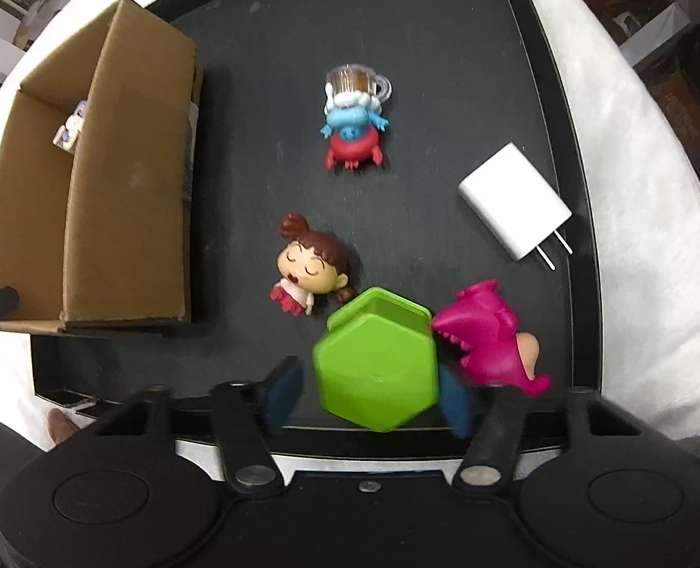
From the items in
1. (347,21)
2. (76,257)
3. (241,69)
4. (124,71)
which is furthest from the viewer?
(241,69)

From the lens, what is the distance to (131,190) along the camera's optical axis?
168 mm

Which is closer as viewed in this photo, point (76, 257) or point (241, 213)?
point (76, 257)

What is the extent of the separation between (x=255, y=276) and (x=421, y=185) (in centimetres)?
10.7

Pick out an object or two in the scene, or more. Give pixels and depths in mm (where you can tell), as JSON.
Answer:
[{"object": "white charger plug", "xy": [511, 202], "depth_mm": 162}, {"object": "black tray", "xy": [460, 38], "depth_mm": 189}, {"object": "small clear mug", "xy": [355, 115]}, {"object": "green hexagonal box", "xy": [375, 366], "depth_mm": 125}]

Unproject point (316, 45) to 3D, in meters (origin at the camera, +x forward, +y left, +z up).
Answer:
(0.217, 0.024, 0.157)

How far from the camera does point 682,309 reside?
5.47 inches

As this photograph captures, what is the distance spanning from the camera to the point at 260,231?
0.719 ft

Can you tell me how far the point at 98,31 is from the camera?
6.81 inches

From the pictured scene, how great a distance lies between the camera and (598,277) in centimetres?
13.9

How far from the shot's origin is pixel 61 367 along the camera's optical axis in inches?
10.85

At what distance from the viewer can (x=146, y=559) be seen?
0.117ft

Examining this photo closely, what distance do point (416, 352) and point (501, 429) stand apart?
5.4 centimetres

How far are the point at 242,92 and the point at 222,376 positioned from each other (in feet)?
0.613

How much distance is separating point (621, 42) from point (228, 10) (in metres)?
0.550

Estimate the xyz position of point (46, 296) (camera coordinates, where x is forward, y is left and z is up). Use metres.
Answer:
(0.232, 0.239, -0.012)

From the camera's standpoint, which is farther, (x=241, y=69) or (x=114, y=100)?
(x=241, y=69)

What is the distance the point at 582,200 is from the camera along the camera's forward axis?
14.6cm
